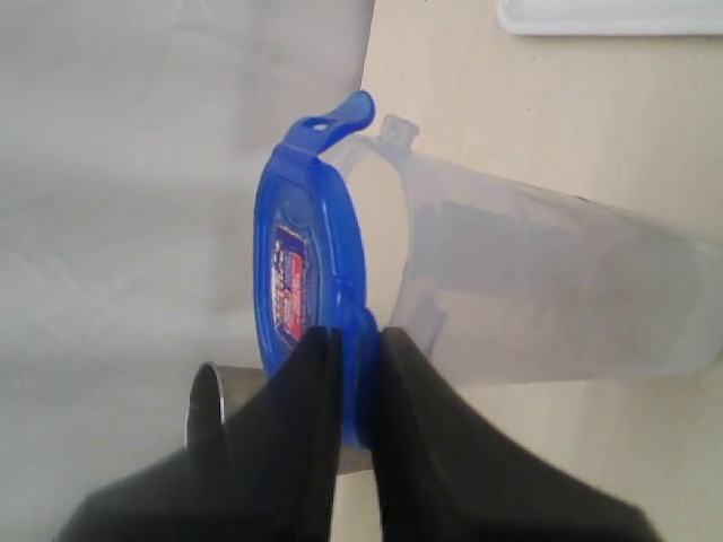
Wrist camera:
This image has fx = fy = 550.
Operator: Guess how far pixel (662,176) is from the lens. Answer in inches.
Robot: ~10.2 inches
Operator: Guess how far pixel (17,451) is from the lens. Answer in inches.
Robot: ~18.7 inches
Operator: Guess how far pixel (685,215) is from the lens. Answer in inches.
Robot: ~9.8 inches
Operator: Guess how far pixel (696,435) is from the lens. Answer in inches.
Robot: ~9.3 inches
